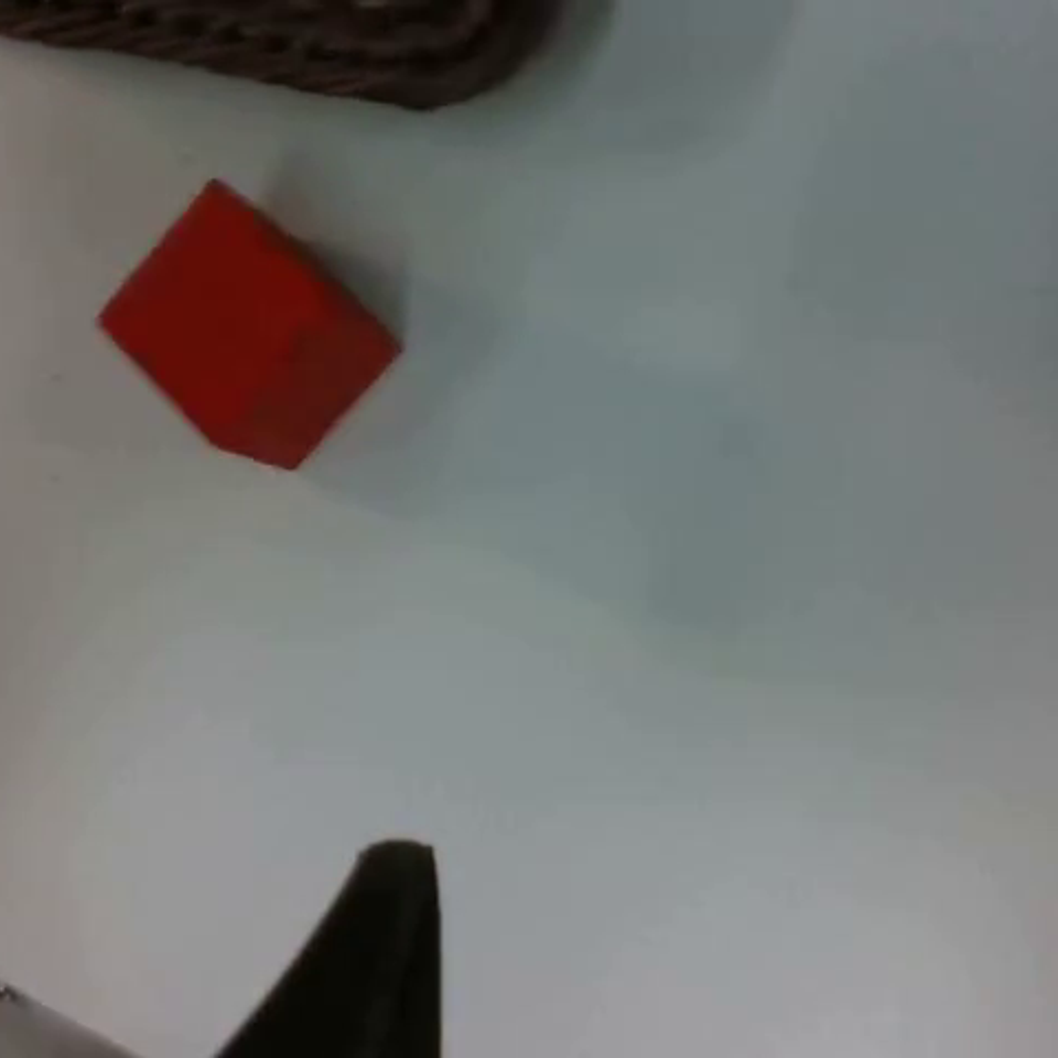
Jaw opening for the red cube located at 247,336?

Something like 6.4cm.

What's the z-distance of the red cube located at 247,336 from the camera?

Its depth is about 33.9cm.

